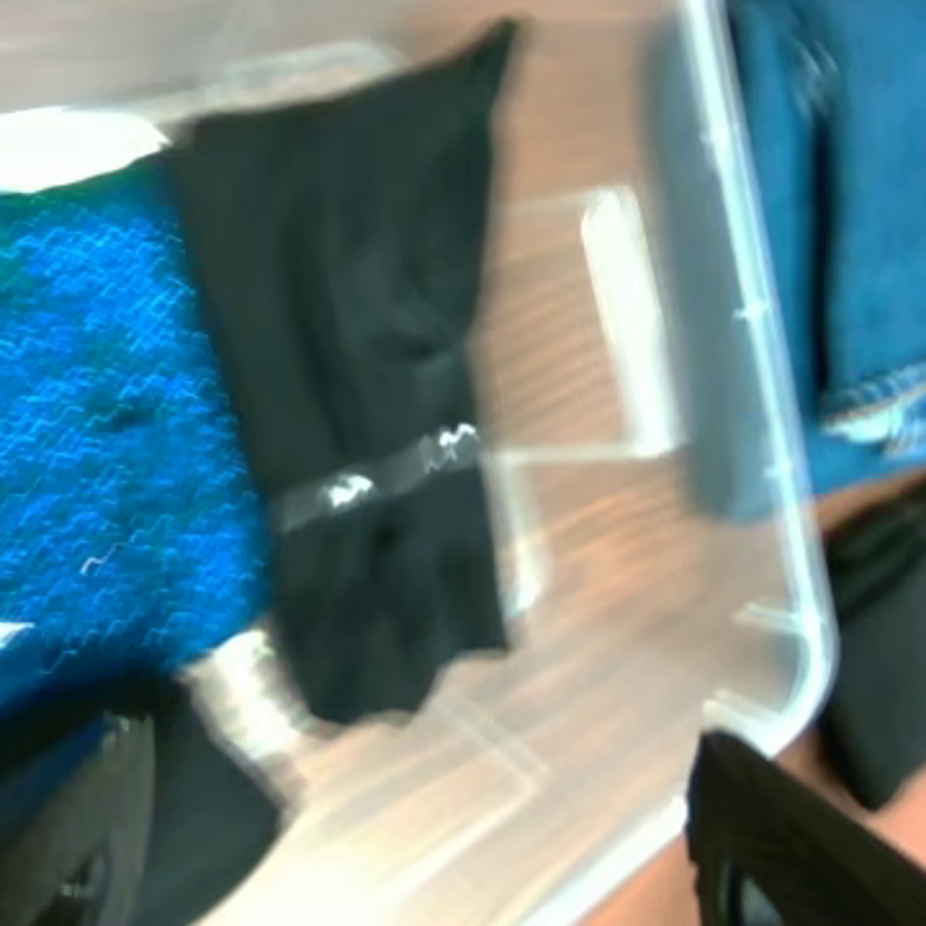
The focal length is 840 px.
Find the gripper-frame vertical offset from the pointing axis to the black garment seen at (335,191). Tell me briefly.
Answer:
3.7 cm up in the wrist view.
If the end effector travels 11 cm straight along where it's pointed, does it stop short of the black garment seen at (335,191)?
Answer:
Yes.
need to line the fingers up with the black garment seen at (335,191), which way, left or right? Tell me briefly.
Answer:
Pretty sure it's left.
